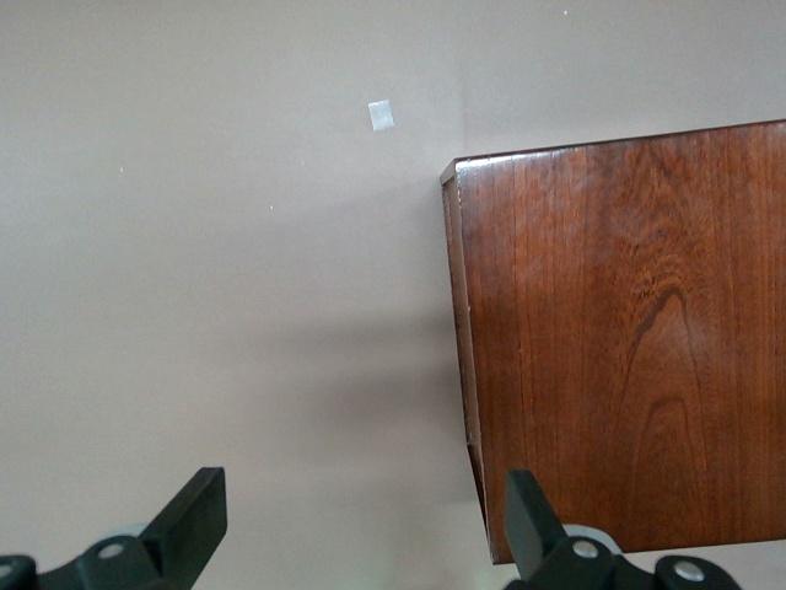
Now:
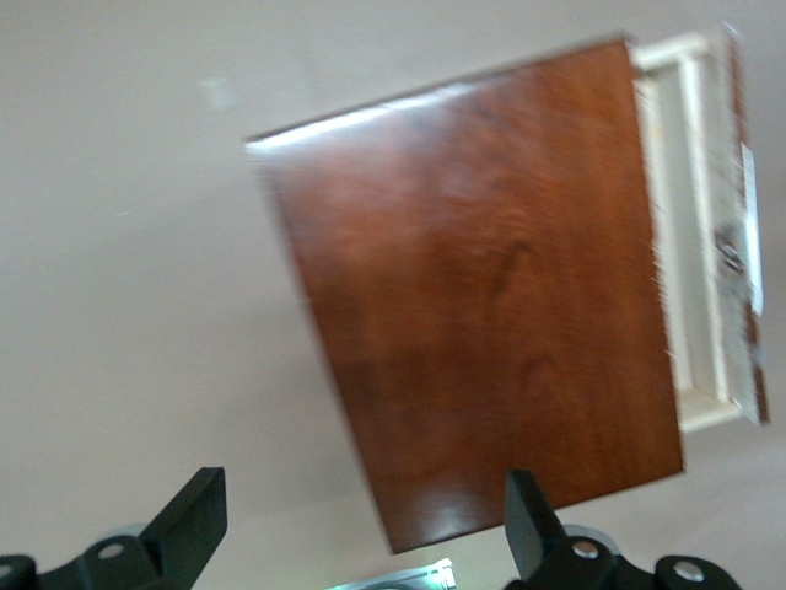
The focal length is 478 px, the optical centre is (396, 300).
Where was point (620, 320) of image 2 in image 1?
[754, 374]
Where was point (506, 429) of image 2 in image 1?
[626, 460]
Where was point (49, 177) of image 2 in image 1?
[215, 166]
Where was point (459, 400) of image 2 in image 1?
[588, 424]
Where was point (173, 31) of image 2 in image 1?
[352, 56]
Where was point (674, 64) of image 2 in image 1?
out of view
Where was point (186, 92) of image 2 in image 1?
[350, 110]
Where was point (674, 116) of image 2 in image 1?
out of view
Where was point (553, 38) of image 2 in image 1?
[691, 109]
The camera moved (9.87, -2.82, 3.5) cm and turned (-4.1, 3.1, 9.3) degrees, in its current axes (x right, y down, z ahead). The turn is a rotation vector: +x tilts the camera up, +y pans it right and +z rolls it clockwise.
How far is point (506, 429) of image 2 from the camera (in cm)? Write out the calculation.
In image 1: (626, 460)
Lens distortion: small
With the camera's turn undone = (626, 460) rotated by (4.1, -3.1, -9.3) degrees = (610, 384)
Shift in x = 610 - 506 = 104 px
Pixels from centre = 610 - 396 = 214 px
Depth = (focal length * move right - pixels from centre * move ahead) / shift = (478 * 9.87 - 214 * 3.5) / 104 = (4717.86 - 749) / 104 = 3968.86 / 104 = 38.2 cm
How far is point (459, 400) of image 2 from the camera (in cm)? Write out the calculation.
In image 1: (588, 424)
Lens distortion: small
With the camera's turn undone = (588, 424) rotated by (4.1, -3.1, -9.3) degrees = (570, 357)
Shift in x = 570 - 459 = 111 px
Pixels from centre = 570 - 396 = 174 px
Depth = (focal length * move right - pixels from centre * move ahead) / shift = (478 * 9.87 - 174 * 3.5) / 111 = (4717.86 - 609) / 111 = 4108.86 / 111 = 37.0 cm
